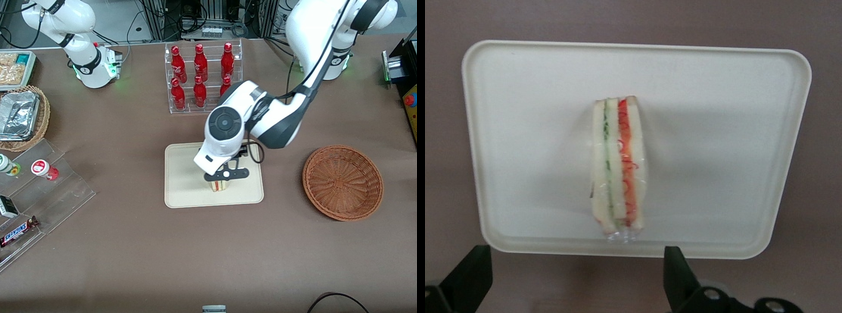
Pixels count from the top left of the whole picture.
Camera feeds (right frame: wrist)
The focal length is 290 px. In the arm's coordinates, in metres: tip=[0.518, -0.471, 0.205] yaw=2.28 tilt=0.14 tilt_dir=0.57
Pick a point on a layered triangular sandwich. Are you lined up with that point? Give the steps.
Layered triangular sandwich: at (619, 169)
Going straight down, the gripper lands at: (591, 162)
Offset right in the image ~ 0.027 m
Offset up in the image ~ -0.004 m
Image right, in the arm's axes = (cos(yaw), sin(yaw)) = (cos(2.28), sin(2.28)) = (-0.651, 0.759)
Image up, in the arm's axes = (-sin(yaw), cos(yaw)) = (-0.759, -0.651)
Move = offset right * image right + offset up * image up = 0.027 * (-0.651, 0.759) + (-0.004) * (-0.759, -0.651) = (-0.015, 0.023) m
Target = tip + move = (0.518, -0.471) + (-0.015, 0.023) = (0.503, -0.448) m
Length of the move = sqrt((-0.015)**2 + 0.023**2) = 0.027 m
Lined up (within 0.02 m)? 0.027 >= 0.02, so no
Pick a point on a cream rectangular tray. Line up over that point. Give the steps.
Cream rectangular tray: at (525, 121)
Going straight down, the gripper lands at: (591, 162)
Offset right in the image ~ -0.081 m
Offset up in the image ~ 0.034 m
Image right, in the arm's axes = (cos(yaw), sin(yaw)) = (cos(2.28), sin(2.28)) = (-0.651, 0.759)
Image up, in the arm's axes = (-sin(yaw), cos(yaw)) = (-0.759, -0.651)
Move = offset right * image right + offset up * image up = -0.081 * (-0.651, 0.759) + 0.034 * (-0.759, -0.651) = (0.027, -0.084) m
Target = tip + move = (0.518, -0.471) + (0.027, -0.084) = (0.545, -0.555) m
Length of the move = sqrt(0.027**2 + (-0.084)**2) = 0.088 m
Lined up before moving (within 0.02 m)? 0.088 >= 0.02, so no
